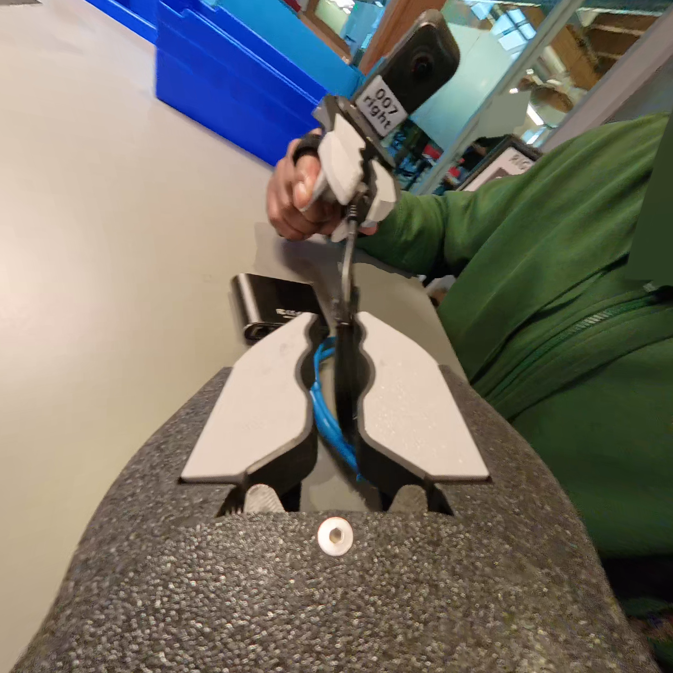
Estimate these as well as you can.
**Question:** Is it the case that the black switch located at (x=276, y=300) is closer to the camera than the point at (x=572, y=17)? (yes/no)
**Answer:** Yes

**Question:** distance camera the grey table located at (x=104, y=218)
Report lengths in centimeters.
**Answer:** About 21.8cm from the camera.

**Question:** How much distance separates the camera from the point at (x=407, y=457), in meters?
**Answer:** The camera is 0.066m from the point at (x=407, y=457).

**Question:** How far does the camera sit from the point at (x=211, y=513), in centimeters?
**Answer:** Around 5.6cm.

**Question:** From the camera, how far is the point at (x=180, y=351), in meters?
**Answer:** 0.185m, roughly.

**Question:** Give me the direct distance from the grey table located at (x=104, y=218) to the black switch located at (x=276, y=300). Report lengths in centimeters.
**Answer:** Straight line: 13.9cm.

